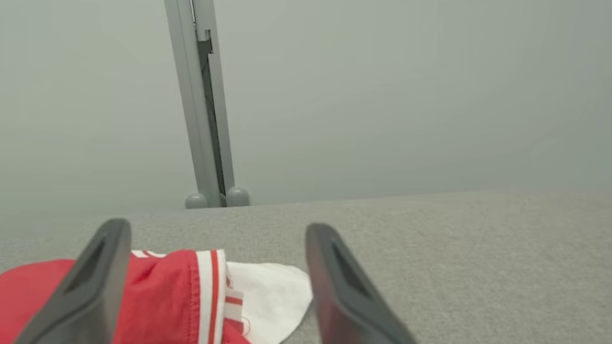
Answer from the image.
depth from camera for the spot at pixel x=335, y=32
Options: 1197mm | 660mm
660mm

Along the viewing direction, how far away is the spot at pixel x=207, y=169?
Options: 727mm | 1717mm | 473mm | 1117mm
727mm

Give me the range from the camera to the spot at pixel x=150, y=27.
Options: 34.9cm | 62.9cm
62.9cm

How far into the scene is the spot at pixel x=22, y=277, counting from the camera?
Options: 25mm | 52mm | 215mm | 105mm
215mm

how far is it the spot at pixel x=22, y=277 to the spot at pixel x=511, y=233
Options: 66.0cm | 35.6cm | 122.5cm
35.6cm

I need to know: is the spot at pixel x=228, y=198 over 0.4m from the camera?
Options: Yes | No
Yes

